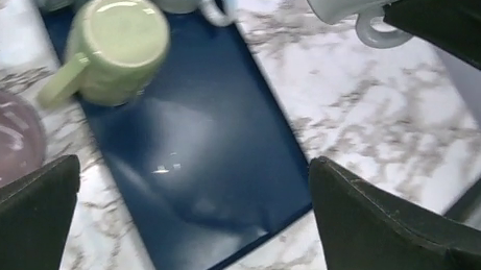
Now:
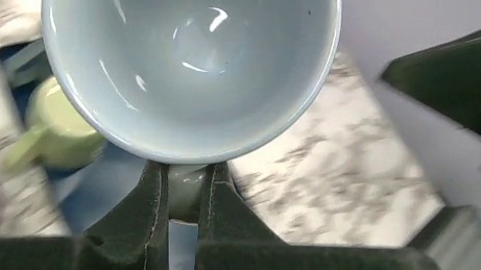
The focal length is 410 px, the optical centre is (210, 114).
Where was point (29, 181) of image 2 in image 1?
[68, 119]
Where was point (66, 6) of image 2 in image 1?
out of view
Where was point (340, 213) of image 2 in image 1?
[393, 163]
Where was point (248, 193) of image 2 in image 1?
[300, 138]
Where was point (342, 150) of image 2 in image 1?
[397, 96]
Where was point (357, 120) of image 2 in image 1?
[413, 64]
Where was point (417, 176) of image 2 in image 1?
[472, 127]
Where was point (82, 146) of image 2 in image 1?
[131, 78]
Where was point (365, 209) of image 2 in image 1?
[419, 160]
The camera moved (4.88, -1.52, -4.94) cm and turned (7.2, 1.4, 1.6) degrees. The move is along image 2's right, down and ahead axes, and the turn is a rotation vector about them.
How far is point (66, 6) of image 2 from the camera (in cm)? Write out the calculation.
Same point in image 1: out of view, so can't triangulate
Depth ≈ 11.8 cm
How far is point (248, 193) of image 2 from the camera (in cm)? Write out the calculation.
Same point in image 1: (300, 138)
Lens distortion: small
With the camera's turn undone = (300, 138) rotated by (-7.2, -1.4, -1.6) degrees = (292, 188)
Shift in x = 292 - 248 = 44 px
Pixels from centre = 292 - 210 = 82 px
Depth = (focal length * move right - pixels from centre * move ahead) / shift = (410 * 4.88 - 82 * (-4.94)) / 44 = (2000.8 - (-405.08)) / 44 = 2405.88 / 44 = 54.7 cm
